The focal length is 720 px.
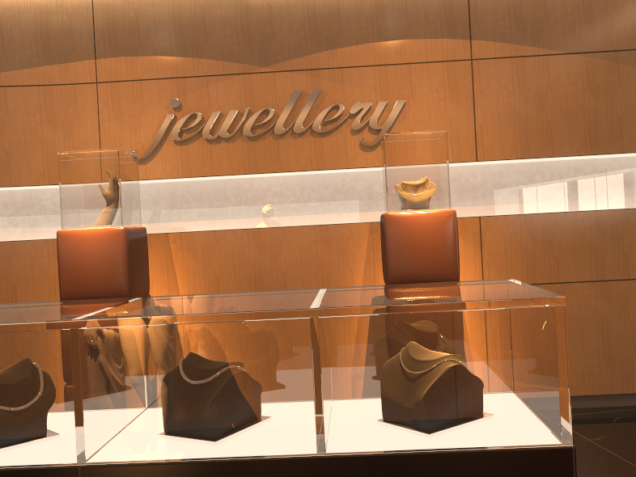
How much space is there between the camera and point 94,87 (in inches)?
211

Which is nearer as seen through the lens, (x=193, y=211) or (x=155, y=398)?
(x=155, y=398)

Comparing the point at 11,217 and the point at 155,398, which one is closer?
the point at 155,398

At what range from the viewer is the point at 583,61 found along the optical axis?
5.18 metres

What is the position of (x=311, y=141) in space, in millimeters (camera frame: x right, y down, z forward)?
(-51, -714, 5292)

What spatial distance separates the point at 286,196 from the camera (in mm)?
5314

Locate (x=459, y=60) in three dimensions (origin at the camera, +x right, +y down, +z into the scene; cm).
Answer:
(103, -131, 523)

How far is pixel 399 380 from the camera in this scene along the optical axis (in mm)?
1806

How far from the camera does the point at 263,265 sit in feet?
17.5

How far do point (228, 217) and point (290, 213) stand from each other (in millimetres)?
460

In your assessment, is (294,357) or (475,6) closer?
(294,357)

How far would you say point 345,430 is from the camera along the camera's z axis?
181 centimetres

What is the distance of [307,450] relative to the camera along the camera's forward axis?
1820mm

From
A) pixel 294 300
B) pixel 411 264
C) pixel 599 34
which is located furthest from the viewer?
pixel 599 34

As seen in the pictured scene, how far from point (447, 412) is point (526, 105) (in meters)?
3.88

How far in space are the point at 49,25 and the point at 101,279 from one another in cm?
211

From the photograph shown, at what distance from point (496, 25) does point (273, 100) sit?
5.65ft

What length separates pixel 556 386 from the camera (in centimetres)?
179

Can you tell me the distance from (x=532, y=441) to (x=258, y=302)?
2.66ft

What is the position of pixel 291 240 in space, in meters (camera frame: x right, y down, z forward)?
(-0.19, 0.01, 5.31)

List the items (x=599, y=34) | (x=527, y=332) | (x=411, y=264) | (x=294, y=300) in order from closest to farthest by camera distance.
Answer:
(x=527, y=332), (x=294, y=300), (x=411, y=264), (x=599, y=34)

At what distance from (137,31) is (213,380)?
4.14 m

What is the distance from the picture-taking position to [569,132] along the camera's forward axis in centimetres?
519
